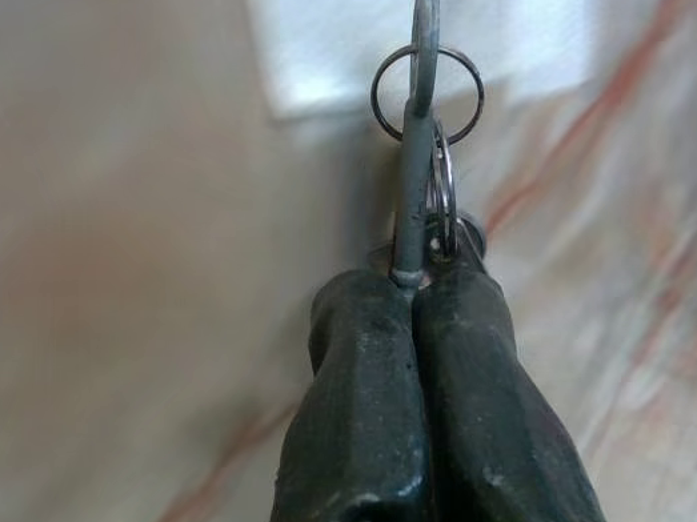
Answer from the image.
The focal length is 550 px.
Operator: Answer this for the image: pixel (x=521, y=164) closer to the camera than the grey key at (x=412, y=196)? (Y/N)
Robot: N
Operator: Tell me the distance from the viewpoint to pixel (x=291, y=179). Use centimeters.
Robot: ~11.3 centimeters
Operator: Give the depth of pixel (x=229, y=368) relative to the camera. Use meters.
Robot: ~0.120 meters
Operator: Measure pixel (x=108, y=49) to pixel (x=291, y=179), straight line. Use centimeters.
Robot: ~4.1 centimeters
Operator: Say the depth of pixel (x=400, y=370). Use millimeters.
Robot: ~65 millimeters
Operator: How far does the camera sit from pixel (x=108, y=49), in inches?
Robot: ~3.3 inches
